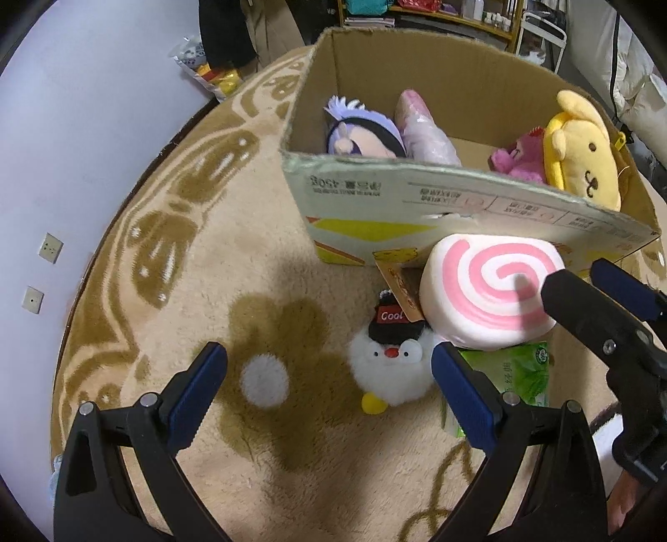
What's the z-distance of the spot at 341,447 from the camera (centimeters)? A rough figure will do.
Somewhere near 14 cm.
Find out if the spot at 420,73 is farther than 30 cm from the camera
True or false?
False.
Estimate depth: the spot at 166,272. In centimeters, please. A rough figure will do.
About 21 cm from the camera.
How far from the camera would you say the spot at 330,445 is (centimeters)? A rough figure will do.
Maybe 14 cm.
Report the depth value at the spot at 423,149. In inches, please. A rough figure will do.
Estimated at 6 in.
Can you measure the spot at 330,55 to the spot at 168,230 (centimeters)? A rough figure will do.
Just about 21 cm.
